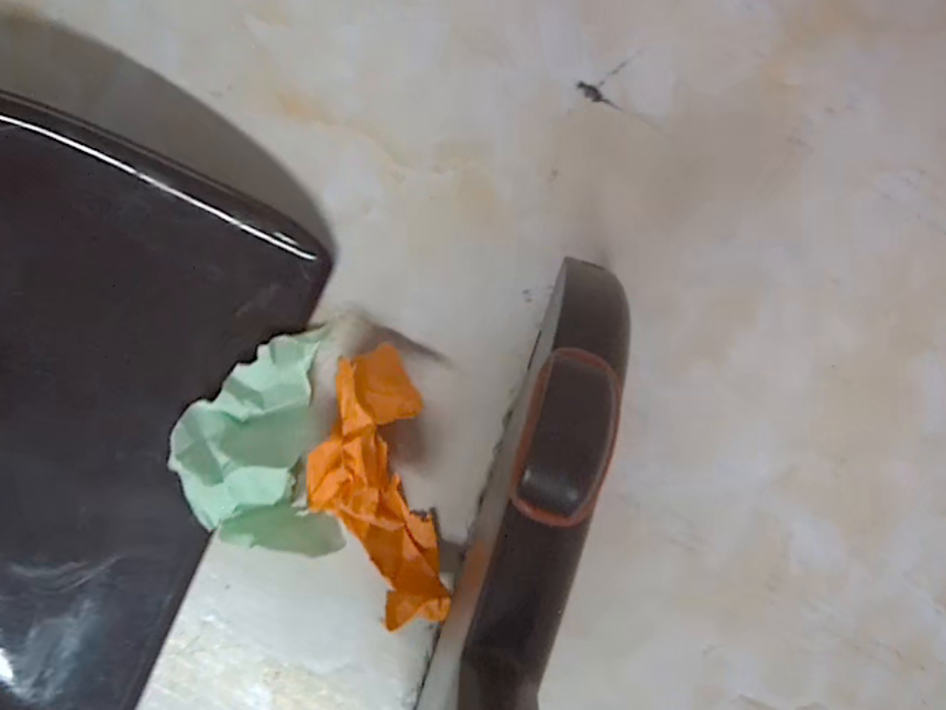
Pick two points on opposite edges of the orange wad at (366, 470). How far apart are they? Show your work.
Actual size ≈ 7.9 cm
Edges: (350, 359), (391, 629)
Size in the image = sqrt((391 - 350)^2 + (629 - 359)^2) = 273 px
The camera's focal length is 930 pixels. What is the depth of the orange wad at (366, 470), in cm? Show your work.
Distance = focal length * actual size / size in the image = 930 * 7.9 / 273 = 26.9 cm
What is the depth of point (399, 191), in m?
0.269
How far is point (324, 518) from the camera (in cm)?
27.3
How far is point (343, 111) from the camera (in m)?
0.266
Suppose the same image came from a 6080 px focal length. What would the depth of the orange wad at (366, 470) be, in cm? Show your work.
Distance = focal length * actual size / size in the image = 6080 * 7.9 / 273 = 175.9 cm
